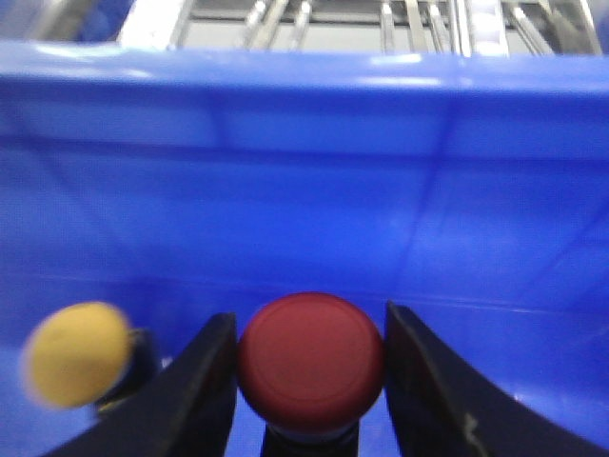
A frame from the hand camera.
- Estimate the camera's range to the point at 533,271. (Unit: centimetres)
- The depth is 22.4 cm.
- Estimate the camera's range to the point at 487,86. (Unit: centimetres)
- The depth is 13.2 cm.
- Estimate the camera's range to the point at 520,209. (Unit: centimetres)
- The depth is 18.0 cm.
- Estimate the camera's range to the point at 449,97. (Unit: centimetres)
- The depth is 13.6 cm.
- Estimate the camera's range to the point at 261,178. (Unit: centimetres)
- The depth is 17.4 cm.
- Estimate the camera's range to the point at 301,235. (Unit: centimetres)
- The depth is 20.9 cm.
